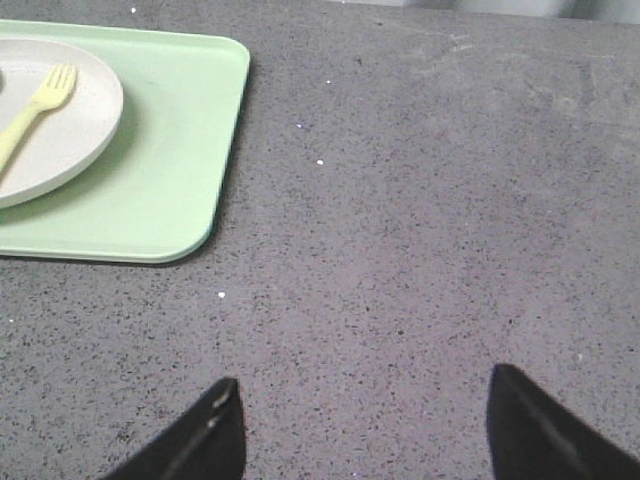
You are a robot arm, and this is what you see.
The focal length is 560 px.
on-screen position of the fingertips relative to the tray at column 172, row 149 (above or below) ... below
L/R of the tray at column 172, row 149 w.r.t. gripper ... left
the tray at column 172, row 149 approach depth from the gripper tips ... 34.4 cm
